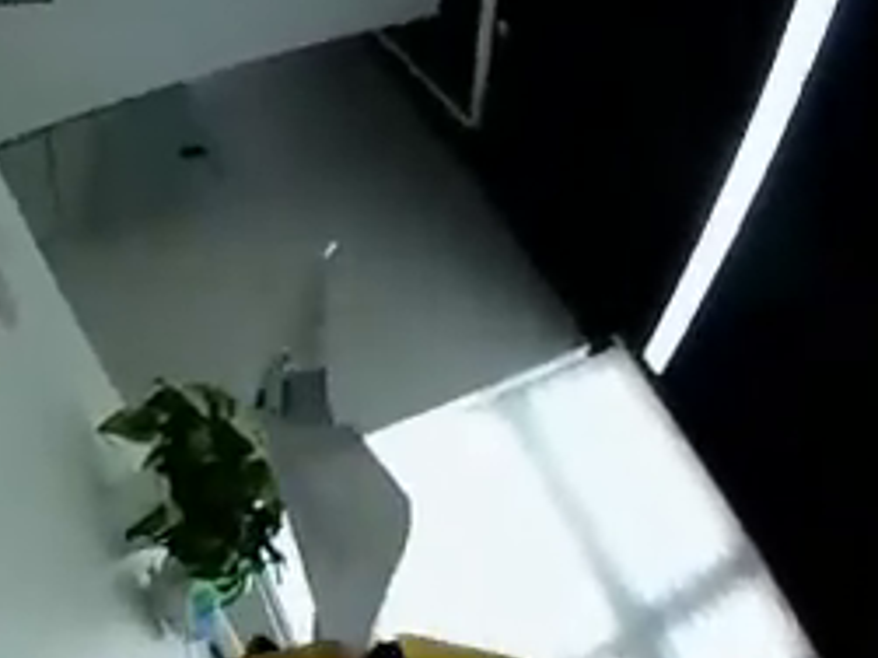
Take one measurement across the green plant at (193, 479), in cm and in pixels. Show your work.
Real size ≈ 40.2 cm
Edges: (170, 387), (225, 601)
Apparent size = √((225 − 170)² + (601 − 387)²) = 221 px
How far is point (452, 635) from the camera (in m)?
2.442
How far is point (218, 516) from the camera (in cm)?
117.6
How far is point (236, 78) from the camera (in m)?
3.953
